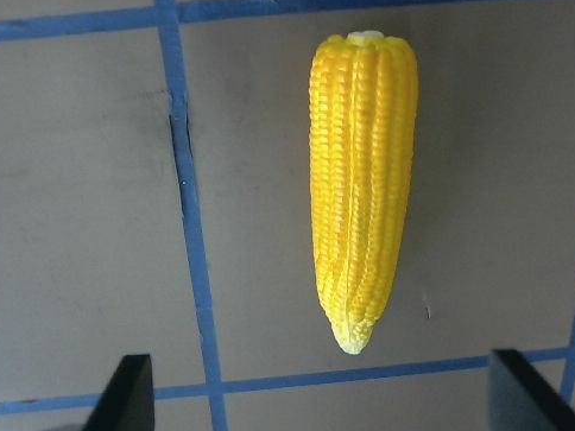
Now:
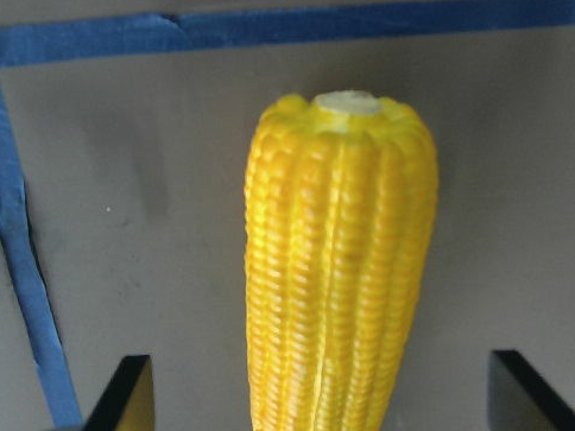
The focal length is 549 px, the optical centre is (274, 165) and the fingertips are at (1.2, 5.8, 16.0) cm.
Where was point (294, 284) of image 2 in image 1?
[335, 135]
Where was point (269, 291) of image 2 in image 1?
[321, 145]
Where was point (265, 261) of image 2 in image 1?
[319, 126]
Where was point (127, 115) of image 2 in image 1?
[244, 52]
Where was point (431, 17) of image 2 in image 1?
out of view
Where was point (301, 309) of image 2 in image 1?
[339, 151]
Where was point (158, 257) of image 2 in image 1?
[258, 144]
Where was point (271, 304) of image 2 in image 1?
[323, 153]
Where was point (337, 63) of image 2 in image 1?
[365, 22]
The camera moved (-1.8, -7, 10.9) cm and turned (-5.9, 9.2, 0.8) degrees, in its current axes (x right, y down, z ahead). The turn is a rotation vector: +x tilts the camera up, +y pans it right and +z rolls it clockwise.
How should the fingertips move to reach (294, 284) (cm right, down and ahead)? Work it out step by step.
Match in image 1: (335, 135)
Lens distortion: small
Without the rotation = (335, 135) rotated by (5.9, -9.2, -0.8) degrees = (246, 78)
Parallax in y = 78 - 284 = -206 px
Pixels from centre = 78 - 165 = -87 px
Depth = (focal length * move down - pixels from centre * move ahead) / parallax = (549 * (-7) - (-87) * 10.9) / (-206) = (-3843 - (-948.3)) / (-206) = -2894.7 / (-206) = 14.1 cm
Right of the camera = (x - centre x) * depth / focal length = (294 - 274) * 14.1 / 549 = 0.5 cm
Down from the camera = (y - centre y) * depth / focal length = (284 - 165) * 14.1 / 549 = 3.1 cm
From the fingertips = (right, down, depth) - fingertips = (0.5, 3.1, 14.1) - (1.2, 5.8, 16.0) = (-0.7, -2.7, -1.9) cm
Between the fingers? no
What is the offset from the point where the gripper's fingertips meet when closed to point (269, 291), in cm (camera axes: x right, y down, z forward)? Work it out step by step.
Match in image 1: (321, 145)
Lens distortion: small
Without the rotation = (321, 145) rotated by (5.9, -9.2, -0.8) degrees = (232, 88)
Parallax in y = 88 - 291 = -203 px
Pixels from centre = 88 - 165 = -77 px
Depth = (focal length * move down - pixels from centre * move ahead) / parallax = (549 * (-7) - (-77) * 10.9) / (-203) = (-3843 - (-839.3)) / (-203) = -3003.7 / (-203) = 14.8 cm
Right of the camera = (x - centre x) * depth / focal length = (269 - 274) * 14.8 / 549 = -0.1 cm
Down from the camera = (y - centre y) * depth / focal length = (291 - 165) * 14.8 / 549 = 3.4 cm
From the fingertips = (right, down, depth) - fingertips = (-0.1, 3.4, 14.8) - (1.2, 5.8, 16.0) = (-1.3, -2.4, -1.2) cm
Between the fingers? no
